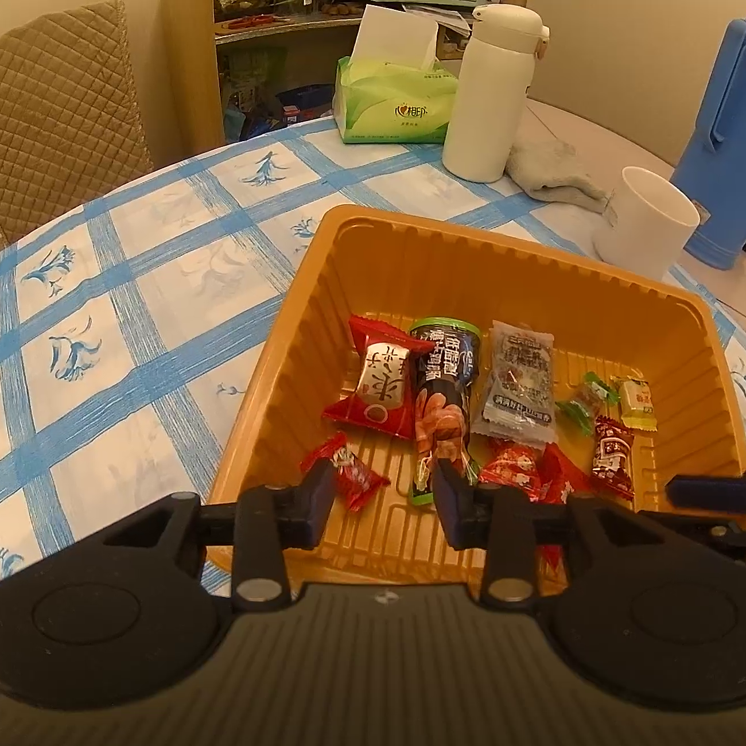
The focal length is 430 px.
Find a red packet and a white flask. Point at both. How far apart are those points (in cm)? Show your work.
Red packet: at (382, 400), depth ≈ 22.7 cm
White flask: at (509, 37), depth ≈ 27.8 cm
Difference across the image ≈ 31.9 cm
Depth difference = 27.8 - 22.7 = 5.1 cm
Distance = √(difference across the image² + depth difference²) = √(31.9² + 5.1²) = 32.3 cm
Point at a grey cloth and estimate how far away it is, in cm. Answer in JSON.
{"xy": [544, 167], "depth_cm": 39.0}
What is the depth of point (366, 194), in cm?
37.3
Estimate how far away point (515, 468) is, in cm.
21.0
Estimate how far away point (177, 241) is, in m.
0.32
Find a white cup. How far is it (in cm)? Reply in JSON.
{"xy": [649, 218], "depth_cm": 28.4}
